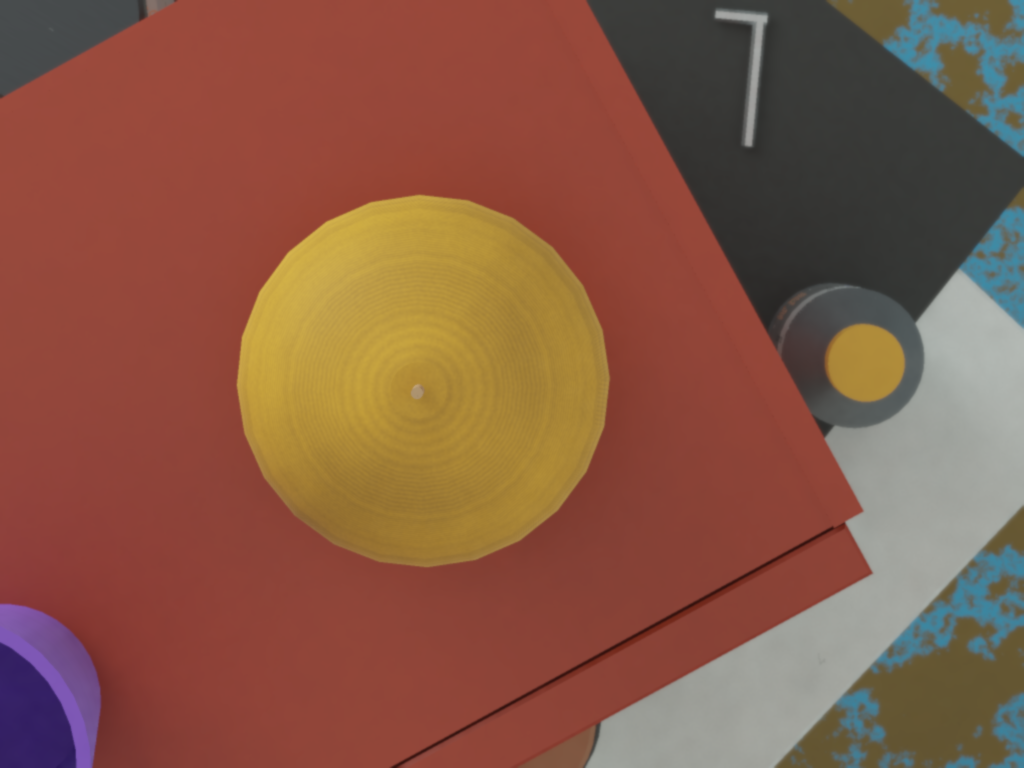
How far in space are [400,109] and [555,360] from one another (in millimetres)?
95

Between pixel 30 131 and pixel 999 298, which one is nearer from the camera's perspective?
pixel 30 131

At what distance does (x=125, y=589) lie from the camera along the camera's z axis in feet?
2.412

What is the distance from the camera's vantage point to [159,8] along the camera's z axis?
1.252m

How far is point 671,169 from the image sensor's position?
28.70 inches

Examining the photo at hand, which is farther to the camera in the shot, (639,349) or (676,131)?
(676,131)

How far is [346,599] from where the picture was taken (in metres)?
0.735

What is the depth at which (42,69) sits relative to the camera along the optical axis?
4.019 feet

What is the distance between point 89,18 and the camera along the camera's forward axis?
4.016ft

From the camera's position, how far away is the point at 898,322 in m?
1.227

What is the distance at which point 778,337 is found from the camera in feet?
4.191

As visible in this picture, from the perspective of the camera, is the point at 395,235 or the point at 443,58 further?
the point at 443,58

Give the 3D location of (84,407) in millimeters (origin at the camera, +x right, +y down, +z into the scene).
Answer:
(-103, 6, 733)

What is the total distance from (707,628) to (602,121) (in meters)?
0.124

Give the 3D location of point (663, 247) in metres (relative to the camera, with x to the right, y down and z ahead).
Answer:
(0.036, -0.033, 0.730)

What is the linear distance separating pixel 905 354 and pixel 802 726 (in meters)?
0.205

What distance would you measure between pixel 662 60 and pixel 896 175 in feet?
0.372
